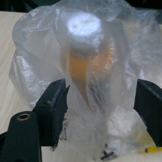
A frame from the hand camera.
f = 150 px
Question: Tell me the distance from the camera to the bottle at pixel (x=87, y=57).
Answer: Roughly 0.125 meters from the viewpoint.

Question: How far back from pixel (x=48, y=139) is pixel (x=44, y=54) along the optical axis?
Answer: Pixel (x=44, y=54) is farther by 0.056 meters.

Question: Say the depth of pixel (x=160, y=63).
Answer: Maybe 0.261 meters.

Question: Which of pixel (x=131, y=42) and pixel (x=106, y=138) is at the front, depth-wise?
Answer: Going with pixel (x=106, y=138).

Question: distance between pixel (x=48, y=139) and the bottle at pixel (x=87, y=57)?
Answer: Somewhere around 0.073 meters.

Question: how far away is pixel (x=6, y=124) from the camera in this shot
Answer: 0.264 meters.

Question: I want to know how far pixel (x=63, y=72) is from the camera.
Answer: 0.126 meters from the camera.

